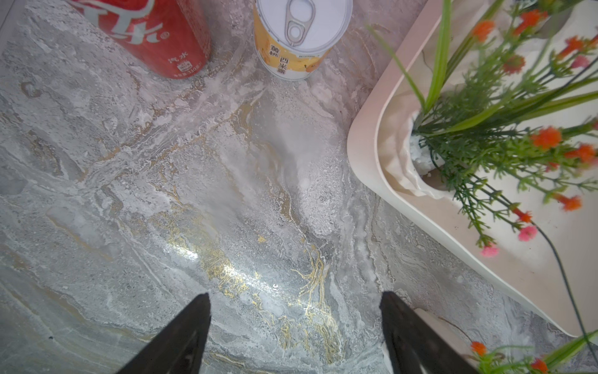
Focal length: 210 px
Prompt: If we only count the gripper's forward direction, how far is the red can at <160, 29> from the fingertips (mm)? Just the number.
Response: 84

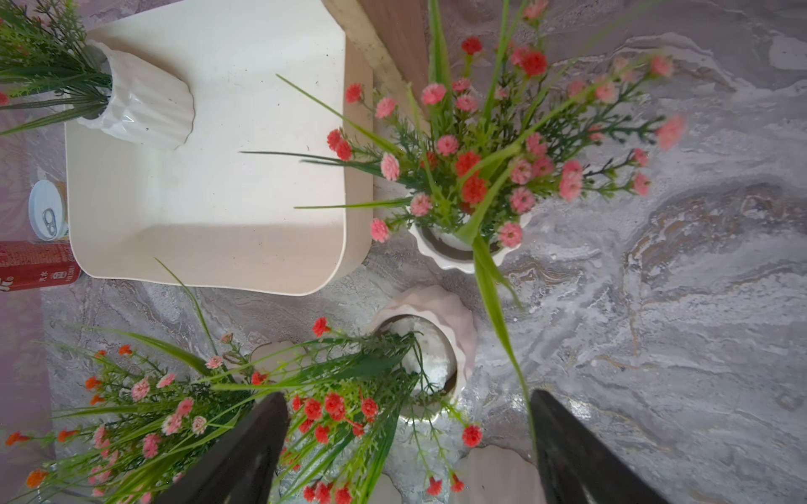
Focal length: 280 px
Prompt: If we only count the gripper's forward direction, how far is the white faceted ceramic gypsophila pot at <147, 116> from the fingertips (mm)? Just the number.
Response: 281

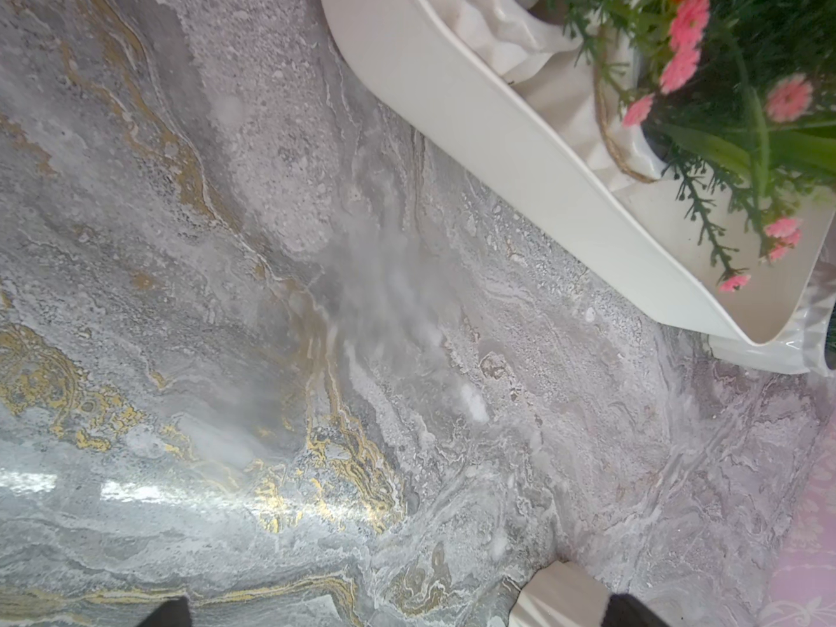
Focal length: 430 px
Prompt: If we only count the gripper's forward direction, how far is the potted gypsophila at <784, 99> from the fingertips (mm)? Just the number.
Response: 88

